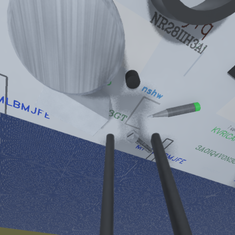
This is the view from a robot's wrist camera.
The camera is separated from pixel (198, 169) by 37.7 centimetres.
In the comparison between pixel (31, 128) and the cap at (132, 79), the closer to the camera is the cap at (132, 79).
Measured in 3D, the distance from the can at (68, 42) to the cap at (132, 79) is 12.1 centimetres.
Ranking the can at (68, 42) and the marker at (178, 110) by depth, the farther comes out as the marker.
